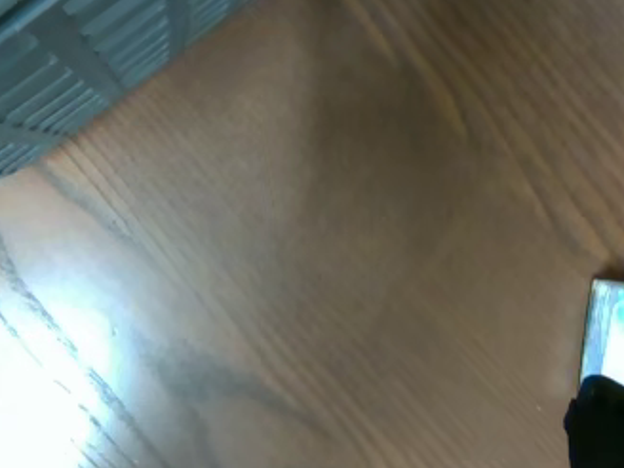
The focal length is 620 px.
What distance is point (39, 274) from the camera at (millimeters)? Return JSON.

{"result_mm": 334}

What's the depth to point (451, 385) (millimeters)? Return JSON.

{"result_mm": 378}

What's the straight distance from point (451, 385) over to point (162, 267) (millimeters)? Return JSON.

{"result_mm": 183}

Estimate the extra distance from the camera to point (236, 179) compared with point (31, 6). Measure in millimeters. Return JSON.

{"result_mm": 233}

What's the range from the camera to point (162, 267) (millimeters)? Return JSON.

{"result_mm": 346}

Distance between point (31, 6) and point (39, 274) please
Measure in millimeters. Return JSON.

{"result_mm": 247}

Estimate the distance from the camera to point (175, 236). Measure in millimeters. Return JSON.

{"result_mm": 346}

What is the Euclidean distance between point (543, 40) and point (236, 179) (millimeters)? Return JSON.

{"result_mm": 204}

